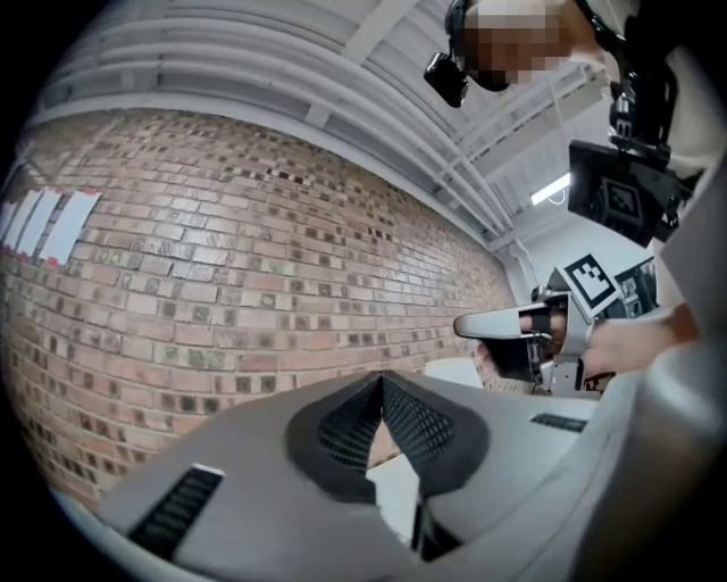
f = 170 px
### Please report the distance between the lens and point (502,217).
Roughly 181.6 cm.

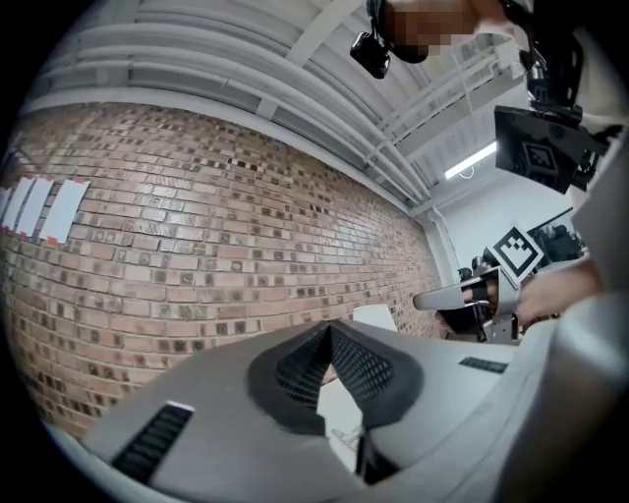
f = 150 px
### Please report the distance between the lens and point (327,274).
Roughly 82.3 cm.

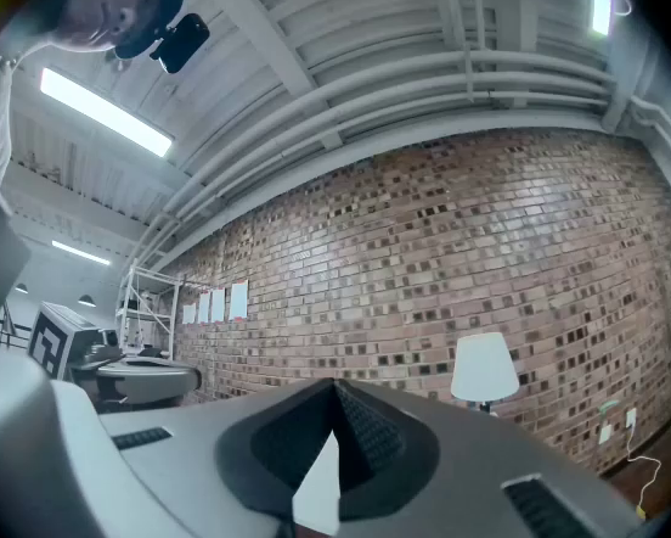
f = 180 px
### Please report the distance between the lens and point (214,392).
Roughly 111.8 cm.

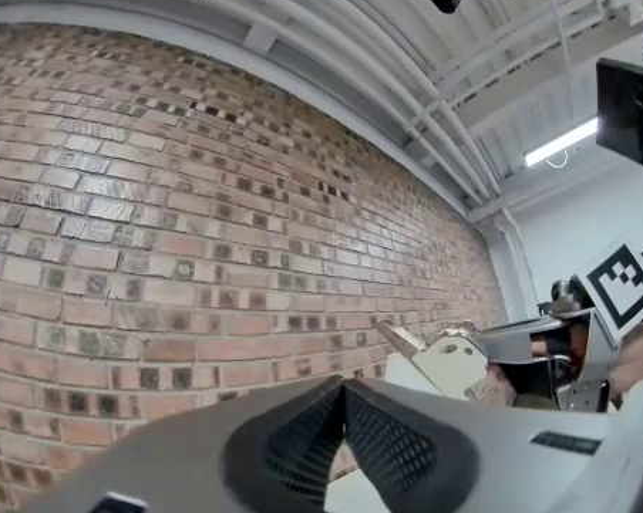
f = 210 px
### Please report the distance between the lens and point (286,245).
Roughly 64.2 cm.

